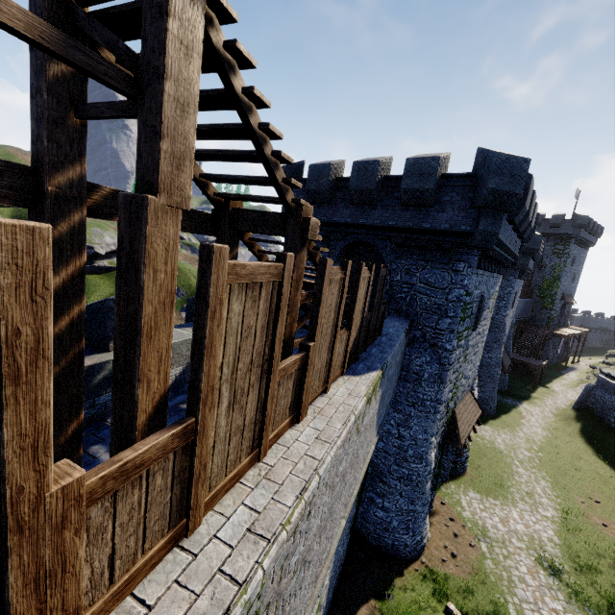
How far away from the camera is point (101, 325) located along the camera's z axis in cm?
535

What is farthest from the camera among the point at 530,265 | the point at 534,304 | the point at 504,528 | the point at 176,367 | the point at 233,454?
the point at 534,304

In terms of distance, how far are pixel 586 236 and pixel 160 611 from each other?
212ft

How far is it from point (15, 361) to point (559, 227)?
6077cm

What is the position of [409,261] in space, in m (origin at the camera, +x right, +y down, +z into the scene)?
(4.51, -2.01, 13.55)

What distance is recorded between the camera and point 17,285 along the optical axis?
1062mm

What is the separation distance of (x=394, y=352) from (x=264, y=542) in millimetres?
6691

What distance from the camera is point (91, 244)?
4088cm

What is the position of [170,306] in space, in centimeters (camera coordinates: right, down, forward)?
(-121, -1, 271)

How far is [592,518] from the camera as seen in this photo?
17969mm

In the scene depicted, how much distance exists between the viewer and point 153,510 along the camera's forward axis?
2.00 metres

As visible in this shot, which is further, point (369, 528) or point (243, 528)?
point (369, 528)

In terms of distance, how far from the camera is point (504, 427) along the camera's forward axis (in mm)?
27562

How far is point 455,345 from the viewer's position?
12.9 meters

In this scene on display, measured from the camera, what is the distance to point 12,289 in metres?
1.05

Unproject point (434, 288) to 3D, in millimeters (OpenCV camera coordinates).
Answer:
(5367, -790, 12961)

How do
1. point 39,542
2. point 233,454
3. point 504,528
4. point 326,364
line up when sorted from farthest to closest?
point 504,528 → point 326,364 → point 233,454 → point 39,542

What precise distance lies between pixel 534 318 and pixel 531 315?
4.99 ft

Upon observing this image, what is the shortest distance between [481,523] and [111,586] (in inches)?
806

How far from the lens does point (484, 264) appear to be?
43.8 feet

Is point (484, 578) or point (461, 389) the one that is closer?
point (484, 578)

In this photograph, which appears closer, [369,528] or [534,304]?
[369,528]

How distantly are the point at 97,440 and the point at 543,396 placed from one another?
1737 inches
